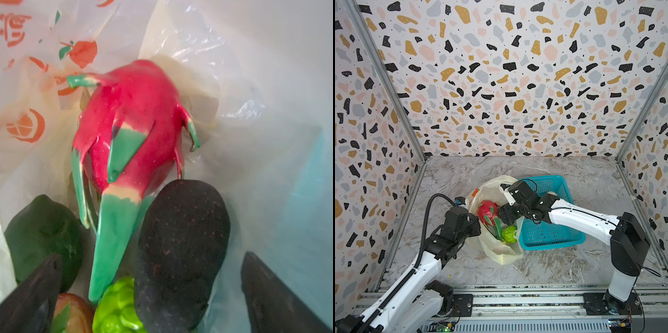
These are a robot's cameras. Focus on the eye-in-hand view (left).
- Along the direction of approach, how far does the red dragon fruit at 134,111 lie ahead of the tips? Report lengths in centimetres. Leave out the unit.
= 9.3
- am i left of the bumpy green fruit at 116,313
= No.
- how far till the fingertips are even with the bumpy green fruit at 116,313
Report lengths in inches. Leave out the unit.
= 1.0
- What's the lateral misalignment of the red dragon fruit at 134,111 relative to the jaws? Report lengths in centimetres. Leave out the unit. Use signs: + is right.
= -1.1
